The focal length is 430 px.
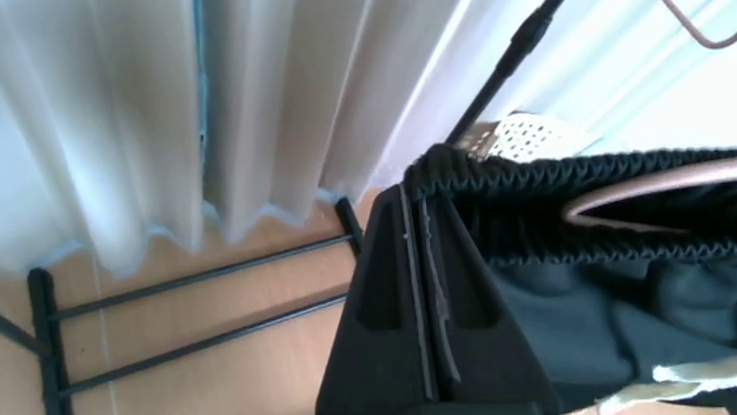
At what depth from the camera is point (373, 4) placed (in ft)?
2.472

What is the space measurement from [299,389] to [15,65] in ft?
2.733

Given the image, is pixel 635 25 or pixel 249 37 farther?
pixel 635 25

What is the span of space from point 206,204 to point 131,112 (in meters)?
0.381

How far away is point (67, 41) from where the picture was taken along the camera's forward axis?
22.22 inches

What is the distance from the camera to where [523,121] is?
1.311 meters

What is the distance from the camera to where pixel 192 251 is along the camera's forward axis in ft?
3.713

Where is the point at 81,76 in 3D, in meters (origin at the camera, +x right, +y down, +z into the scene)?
(-0.405, -0.185, 0.619)

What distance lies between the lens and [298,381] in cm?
104.1

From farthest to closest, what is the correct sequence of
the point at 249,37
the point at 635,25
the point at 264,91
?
the point at 635,25 > the point at 264,91 > the point at 249,37

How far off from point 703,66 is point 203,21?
1.405 meters

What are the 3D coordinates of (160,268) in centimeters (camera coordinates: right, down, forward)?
(-52.7, 15.5, 109.5)

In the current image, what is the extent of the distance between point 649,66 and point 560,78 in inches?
11.96

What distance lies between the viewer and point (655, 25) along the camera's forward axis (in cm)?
103.5

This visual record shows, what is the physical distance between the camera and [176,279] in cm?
109.0

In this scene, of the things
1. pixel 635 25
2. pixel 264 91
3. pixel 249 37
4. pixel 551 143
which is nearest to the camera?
pixel 249 37

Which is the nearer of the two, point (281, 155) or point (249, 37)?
point (249, 37)

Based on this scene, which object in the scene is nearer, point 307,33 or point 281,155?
point 307,33

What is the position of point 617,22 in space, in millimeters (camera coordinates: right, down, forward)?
(572, -424, 979)

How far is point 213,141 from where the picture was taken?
854mm

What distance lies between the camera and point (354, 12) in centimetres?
66.7

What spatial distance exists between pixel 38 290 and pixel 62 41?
0.685 meters

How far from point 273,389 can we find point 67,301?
1.698 ft
